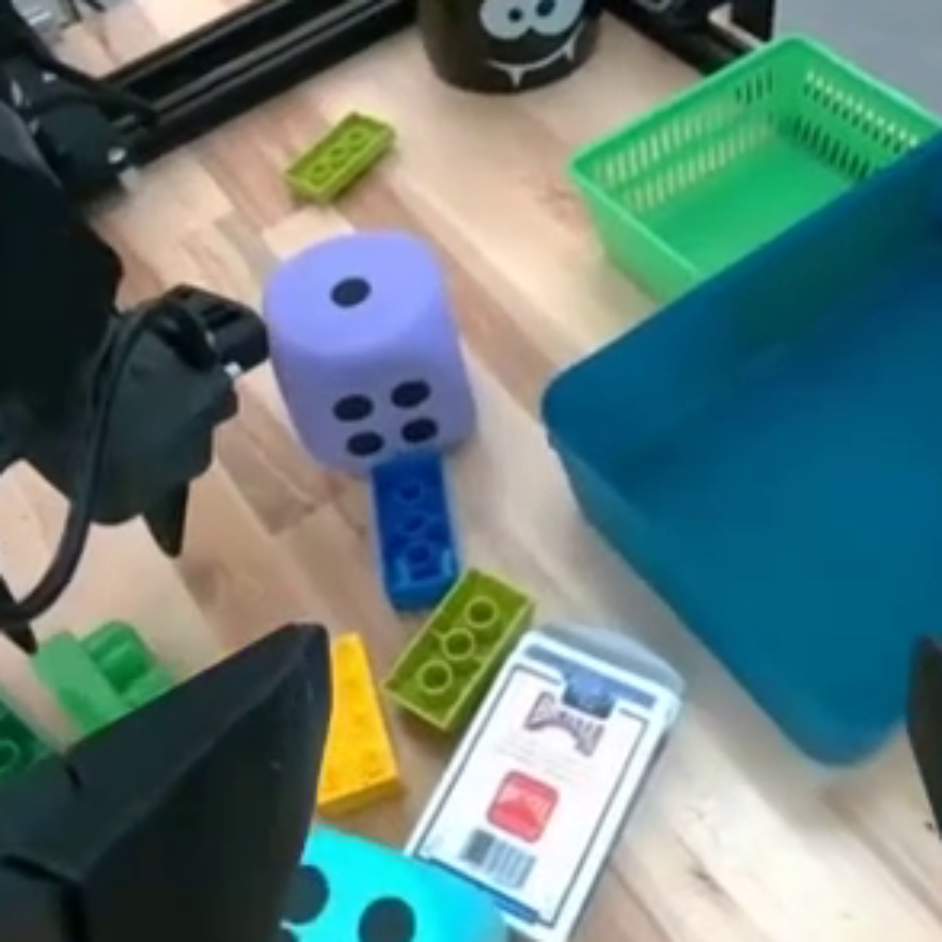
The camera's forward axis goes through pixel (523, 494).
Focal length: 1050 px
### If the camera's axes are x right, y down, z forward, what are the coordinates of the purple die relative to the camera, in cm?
(-6.3, -5.4, 42.5)

